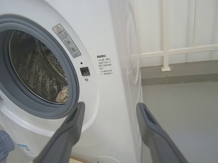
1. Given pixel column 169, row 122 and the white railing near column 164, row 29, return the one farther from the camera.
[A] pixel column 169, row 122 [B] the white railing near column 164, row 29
B
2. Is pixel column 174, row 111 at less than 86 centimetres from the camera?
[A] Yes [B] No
A
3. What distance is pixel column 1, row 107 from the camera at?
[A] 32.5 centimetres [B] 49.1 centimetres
B
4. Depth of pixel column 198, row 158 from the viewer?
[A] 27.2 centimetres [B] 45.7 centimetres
B
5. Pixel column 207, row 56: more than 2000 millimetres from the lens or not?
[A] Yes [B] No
B
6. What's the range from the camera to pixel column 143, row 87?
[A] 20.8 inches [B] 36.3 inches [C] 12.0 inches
B
